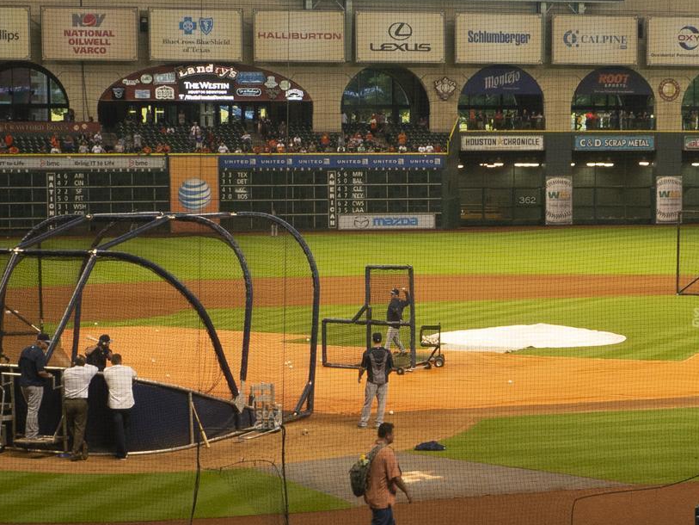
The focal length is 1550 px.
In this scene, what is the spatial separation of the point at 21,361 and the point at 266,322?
15518 mm

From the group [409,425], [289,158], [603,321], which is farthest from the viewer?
[289,158]

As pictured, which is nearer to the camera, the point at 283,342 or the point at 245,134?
the point at 283,342

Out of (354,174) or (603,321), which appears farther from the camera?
(354,174)

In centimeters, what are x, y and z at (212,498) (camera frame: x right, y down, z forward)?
(-191, 331, 2179)

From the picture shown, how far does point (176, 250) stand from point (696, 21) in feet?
105

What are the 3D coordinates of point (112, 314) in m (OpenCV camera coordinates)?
(-6.41, 1.43, 42.74)

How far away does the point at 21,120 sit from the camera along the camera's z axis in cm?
7505

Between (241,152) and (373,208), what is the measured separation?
6157mm

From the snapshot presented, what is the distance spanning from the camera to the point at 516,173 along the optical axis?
74.5 meters

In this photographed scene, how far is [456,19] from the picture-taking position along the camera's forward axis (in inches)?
2936

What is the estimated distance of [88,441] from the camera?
79.9ft

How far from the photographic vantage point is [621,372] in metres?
31.7

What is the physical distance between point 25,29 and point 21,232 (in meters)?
14.4

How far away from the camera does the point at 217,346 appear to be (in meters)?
25.7

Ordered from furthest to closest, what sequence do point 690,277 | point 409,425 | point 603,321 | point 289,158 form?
point 289,158, point 690,277, point 603,321, point 409,425

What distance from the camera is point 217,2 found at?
240 ft

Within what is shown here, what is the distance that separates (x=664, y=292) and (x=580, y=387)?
55.8 ft

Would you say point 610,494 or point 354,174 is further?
point 354,174

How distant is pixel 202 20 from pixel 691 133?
2409cm

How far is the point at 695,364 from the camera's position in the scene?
106 ft

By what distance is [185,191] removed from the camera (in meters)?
62.5

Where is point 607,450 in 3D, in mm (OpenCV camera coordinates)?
(4112, 2992, 24361)
